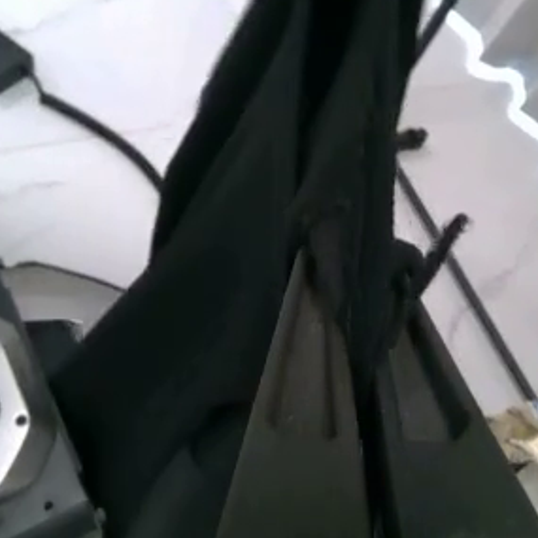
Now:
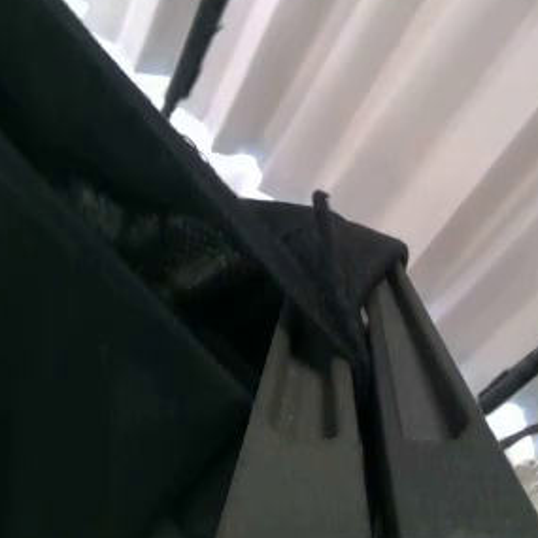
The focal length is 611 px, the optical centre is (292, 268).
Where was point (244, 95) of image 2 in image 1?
[523, 2]
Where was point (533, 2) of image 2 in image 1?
out of view
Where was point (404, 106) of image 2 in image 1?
out of view
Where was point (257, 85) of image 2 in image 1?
out of view
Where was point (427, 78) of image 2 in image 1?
out of view
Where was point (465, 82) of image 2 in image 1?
out of view
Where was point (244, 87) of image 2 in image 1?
out of view
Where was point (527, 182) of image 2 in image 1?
out of view
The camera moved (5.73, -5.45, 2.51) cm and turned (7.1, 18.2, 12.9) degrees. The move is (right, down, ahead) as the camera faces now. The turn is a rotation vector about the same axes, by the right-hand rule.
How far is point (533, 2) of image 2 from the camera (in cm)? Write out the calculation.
In image 1: out of view, so can't triangulate
Depth by eye ~ 115.5 cm
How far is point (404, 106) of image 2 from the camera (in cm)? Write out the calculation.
In image 1: out of view, so can't triangulate
Depth by eye ~ 137.5 cm
